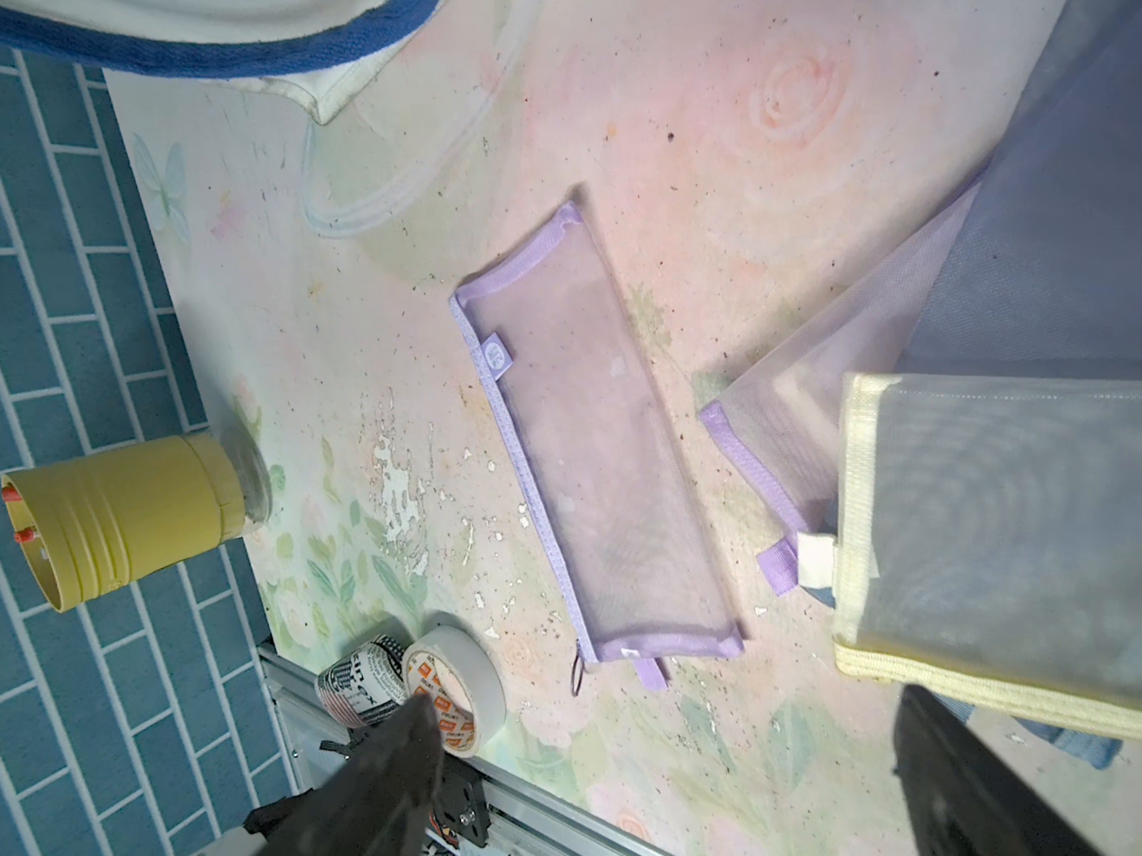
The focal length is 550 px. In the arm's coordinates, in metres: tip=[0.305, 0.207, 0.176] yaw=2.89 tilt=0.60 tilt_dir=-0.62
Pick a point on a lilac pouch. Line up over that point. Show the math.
Lilac pouch: at (540, 312)
Where the gripper would land: (843, 471)
Gap right in the picture ≈ -0.175 m
Gap up in the picture ≈ 0.039 m
Picture right, in the arm's axes = (cos(yaw), sin(yaw)) = (cos(2.89), sin(2.89)) = (-0.969, 0.249)
Picture up, in the arm's axes = (-sin(yaw), cos(yaw)) = (-0.249, -0.969)
Move = gap right * picture right + gap up * picture up = -0.175 * (-0.969, 0.249) + 0.039 * (-0.249, -0.969) = (0.160, -0.081) m
Goal = tip + move = (0.305, 0.207) + (0.160, -0.081) = (0.465, 0.126) m
Distance to move = sqrt(0.160^2 + (-0.081)^2) = 0.179 m
Lined up before moving (within 0.02 m)? 0.179 >= 0.02, so no
